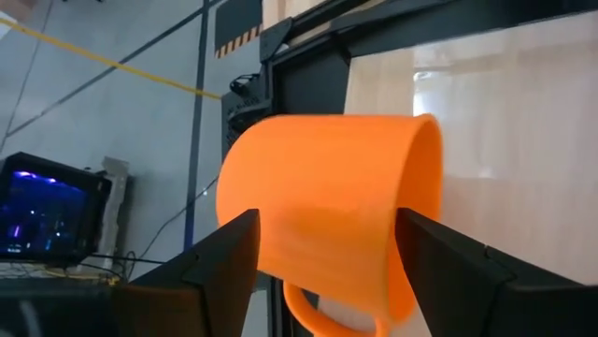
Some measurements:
Need to align with the orange mug: what's my horizontal and vertical correction?
left: 0.1 cm and up: 1.6 cm

How far is the handle beyond where the jaws currently end, along the gripper axis?
3.1 cm

What's the depth of the orange mug in this frame?
11.8 cm

gripper axis vs the handle: inside 4 cm?
nope

